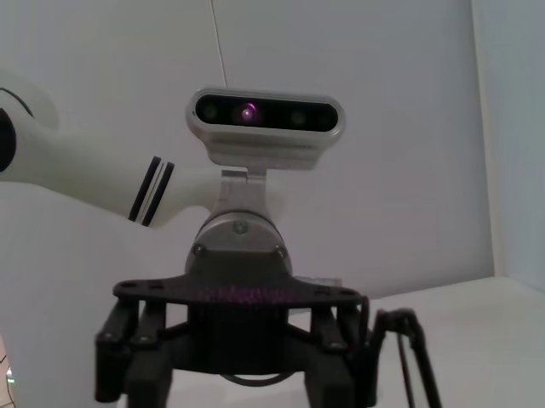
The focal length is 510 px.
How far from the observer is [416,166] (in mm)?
752

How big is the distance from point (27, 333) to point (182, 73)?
41.4 cm

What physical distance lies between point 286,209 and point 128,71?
11.05 inches

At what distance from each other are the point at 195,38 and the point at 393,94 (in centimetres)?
28.3

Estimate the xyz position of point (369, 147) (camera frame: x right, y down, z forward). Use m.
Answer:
(0.130, -0.083, 0.737)

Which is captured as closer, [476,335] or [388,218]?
[476,335]

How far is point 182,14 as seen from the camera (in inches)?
26.25

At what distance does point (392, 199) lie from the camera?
755mm

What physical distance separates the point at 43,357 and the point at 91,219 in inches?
8.14

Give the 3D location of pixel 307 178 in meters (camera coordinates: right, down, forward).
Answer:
(0.042, -0.039, 0.733)

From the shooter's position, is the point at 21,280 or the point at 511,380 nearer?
the point at 511,380

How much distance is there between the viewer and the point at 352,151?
2.411 ft

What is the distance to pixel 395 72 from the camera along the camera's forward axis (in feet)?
2.376

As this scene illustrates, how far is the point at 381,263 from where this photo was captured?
2.522 feet

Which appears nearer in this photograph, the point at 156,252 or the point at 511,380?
the point at 511,380

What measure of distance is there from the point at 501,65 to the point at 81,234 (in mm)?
609

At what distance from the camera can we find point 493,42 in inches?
27.85

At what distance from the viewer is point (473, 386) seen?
1.689 feet

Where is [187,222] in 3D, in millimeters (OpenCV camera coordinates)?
(-126, 23, 717)

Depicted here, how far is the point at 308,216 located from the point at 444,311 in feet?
0.734

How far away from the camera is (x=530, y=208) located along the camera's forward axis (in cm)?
69.2
